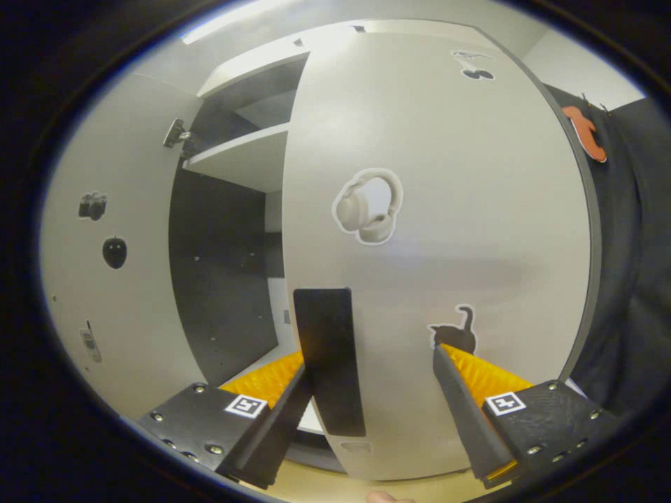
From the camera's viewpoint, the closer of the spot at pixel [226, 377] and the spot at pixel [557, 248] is the spot at pixel [557, 248].
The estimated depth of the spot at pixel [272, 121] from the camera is 16 inches.
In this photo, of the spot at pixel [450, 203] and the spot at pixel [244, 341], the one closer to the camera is the spot at pixel [450, 203].
